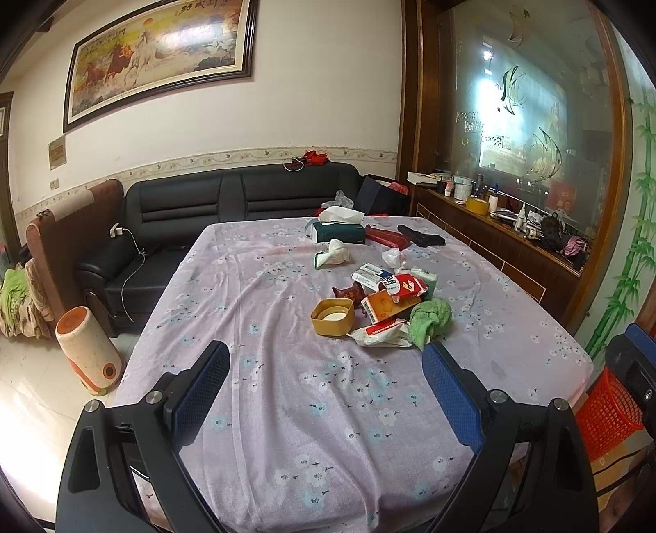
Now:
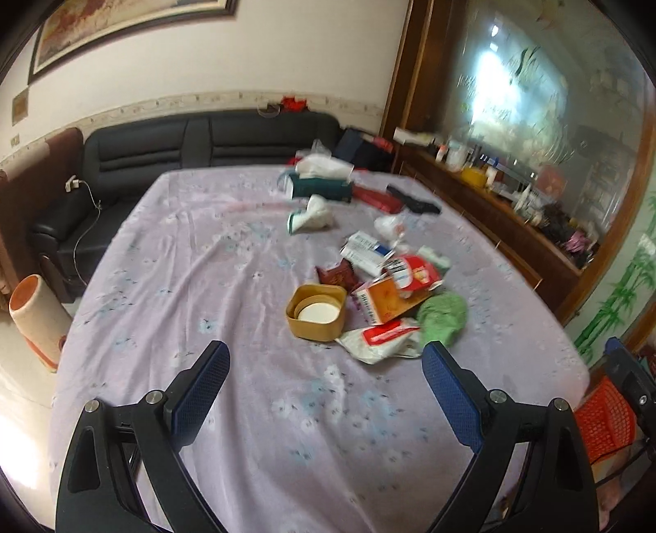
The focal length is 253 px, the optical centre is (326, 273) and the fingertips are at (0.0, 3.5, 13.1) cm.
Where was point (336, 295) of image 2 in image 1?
[347, 305]
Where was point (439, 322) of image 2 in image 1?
[423, 318]
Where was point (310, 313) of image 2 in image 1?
[327, 317]
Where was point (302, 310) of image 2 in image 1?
[324, 318]
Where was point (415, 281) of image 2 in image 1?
[403, 289]
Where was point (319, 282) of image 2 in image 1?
[335, 297]
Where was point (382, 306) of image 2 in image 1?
[379, 309]
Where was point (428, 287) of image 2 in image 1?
[415, 294]
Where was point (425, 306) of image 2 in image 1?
[415, 309]
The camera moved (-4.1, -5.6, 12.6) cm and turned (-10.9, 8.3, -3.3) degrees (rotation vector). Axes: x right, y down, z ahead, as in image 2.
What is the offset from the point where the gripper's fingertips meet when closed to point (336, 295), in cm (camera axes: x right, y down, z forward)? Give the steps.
Match in image 1: (347, 305)
Lens distortion: small
Corrected for the turn = (347, 305) rotated by (10.9, -8.3, 3.3) degrees = (310, 257)
Shift in y = 257 - 295 = -38 px
Pixels from centre = 257 - 273 = -16 px
Depth = (focal length * move down - pixels from centre * move ahead) / shift = (253 * (-5.6) - (-16) * 12.6) / (-38) = (-1416.8 - (-201.6)) / (-38) = -1215.2 / (-38) = 32.0 cm
Right of the camera = (x - centre x) * depth / focal length = (336 - 326) * 32.0 / 253 = 1.3 cm
Down from the camera = (y - centre y) * depth / focal length = (295 - 273) * 32.0 / 253 = 2.8 cm
From the fingertips = (right, down, depth) - fingertips = (1.3, 2.8, 32.0) - (0.0, 3.5, 13.1) = (1.3, -0.7, 18.9) cm
If I closed now, would that point be between the fingertips? no
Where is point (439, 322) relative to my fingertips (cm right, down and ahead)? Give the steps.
Match in image 1: (423, 318)
Lens distortion: small
Corrected for the turn = (423, 318) rotated by (10.9, -8.3, 3.3) degrees = (380, 273)
Shift in x = 380 - 439 = -59 px
Pixels from centre = 380 - 326 = 54 px
Depth = (focal length * move right - pixels from centre * move ahead) / shift = (253 * (-4.1) - 54 * 12.6) / (-59) = (-1037.3 - 680.4) / (-59) = -1717.7 / (-59) = 29.1 cm
Right of the camera ~ 14.3 cm
Down from the camera ~ 6.2 cm
From the fingertips = (right, down, depth) - fingertips = (14.3, 6.2, 29.1) - (0.0, 3.5, 13.1) = (14.3, 2.7, 16.0) cm
If I closed now, would that point be between the fingertips? no
